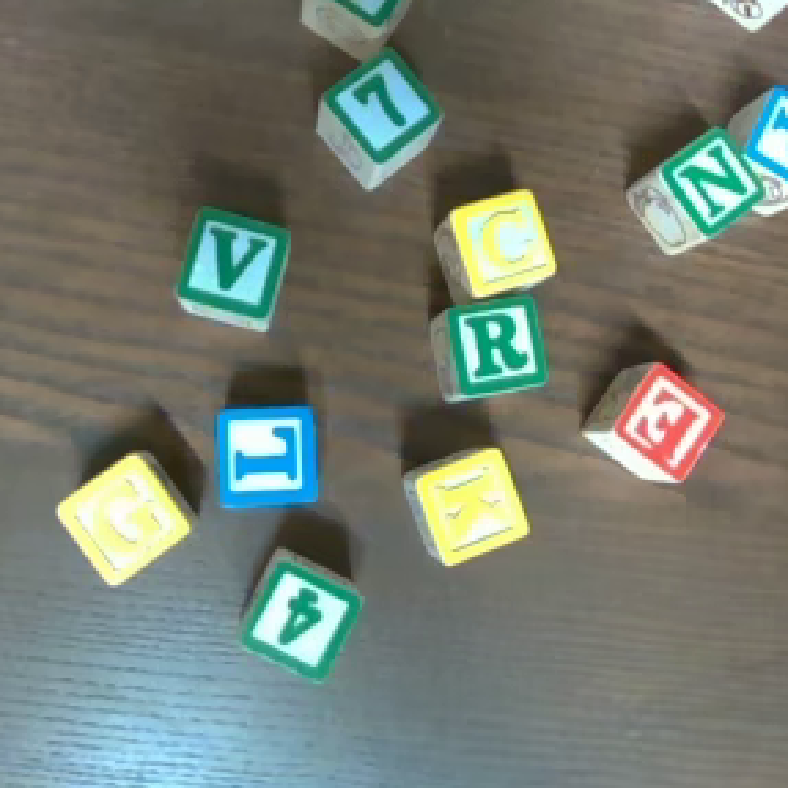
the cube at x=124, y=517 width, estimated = 0.03 meters
